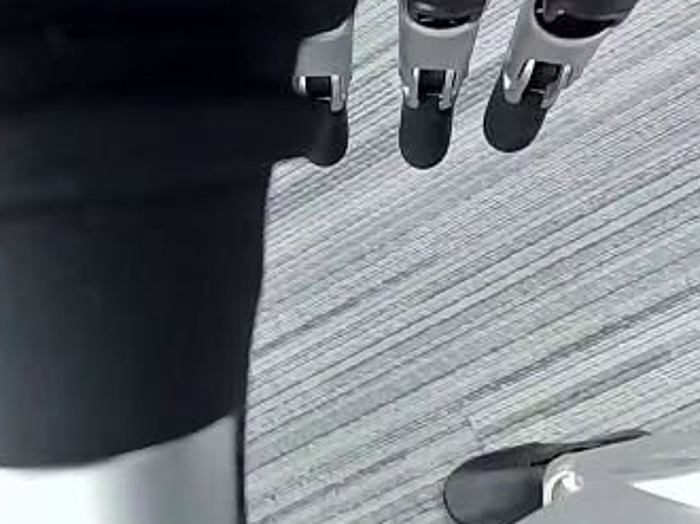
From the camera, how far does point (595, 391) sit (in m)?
0.566

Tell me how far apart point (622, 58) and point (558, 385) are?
31.9 cm

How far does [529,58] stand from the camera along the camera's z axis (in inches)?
6.33

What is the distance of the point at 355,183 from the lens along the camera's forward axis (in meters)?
0.665

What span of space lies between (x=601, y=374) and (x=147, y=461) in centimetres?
57.5

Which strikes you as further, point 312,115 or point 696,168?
point 696,168

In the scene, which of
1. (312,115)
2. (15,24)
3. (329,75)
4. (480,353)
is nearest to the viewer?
(15,24)

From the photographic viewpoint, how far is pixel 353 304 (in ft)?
2.085

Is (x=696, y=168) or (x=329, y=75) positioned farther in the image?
(x=696, y=168)

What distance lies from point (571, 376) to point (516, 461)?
0.098 m

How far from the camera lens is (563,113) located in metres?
0.631

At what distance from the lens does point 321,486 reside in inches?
23.73

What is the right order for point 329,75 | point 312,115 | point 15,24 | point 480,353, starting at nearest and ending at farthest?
point 15,24 → point 312,115 → point 329,75 → point 480,353

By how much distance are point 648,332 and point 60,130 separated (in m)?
0.600

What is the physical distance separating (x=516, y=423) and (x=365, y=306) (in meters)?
0.179

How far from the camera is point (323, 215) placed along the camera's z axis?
2.182 feet

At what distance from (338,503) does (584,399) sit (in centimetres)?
24.7

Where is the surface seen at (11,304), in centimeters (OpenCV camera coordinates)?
(-2.5, 0.3, 4.6)

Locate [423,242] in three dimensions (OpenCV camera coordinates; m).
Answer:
(0.072, -0.018, 0.632)

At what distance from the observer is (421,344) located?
610mm

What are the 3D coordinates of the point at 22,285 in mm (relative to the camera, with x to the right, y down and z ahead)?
(-24, 2, 46)

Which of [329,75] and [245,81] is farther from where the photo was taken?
[329,75]

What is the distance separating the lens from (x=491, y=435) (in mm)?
576
